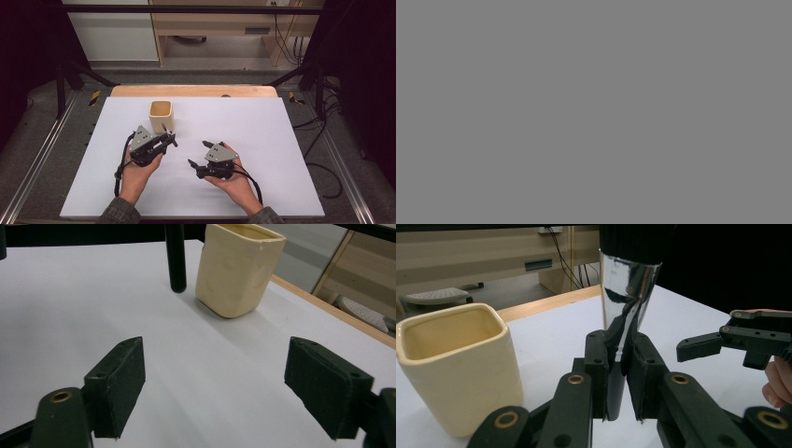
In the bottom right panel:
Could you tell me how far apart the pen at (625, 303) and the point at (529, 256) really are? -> ~151.3 centimetres
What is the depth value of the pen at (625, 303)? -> ~7.0 centimetres
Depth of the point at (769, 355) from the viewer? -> ~17.9 centimetres
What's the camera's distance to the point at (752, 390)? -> ~28.6 centimetres
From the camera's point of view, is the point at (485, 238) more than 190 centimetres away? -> no
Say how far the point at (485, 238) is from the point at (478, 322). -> ~122.2 centimetres
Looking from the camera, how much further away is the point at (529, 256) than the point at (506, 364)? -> ~121.1 centimetres
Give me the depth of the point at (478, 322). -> ~23.1 centimetres
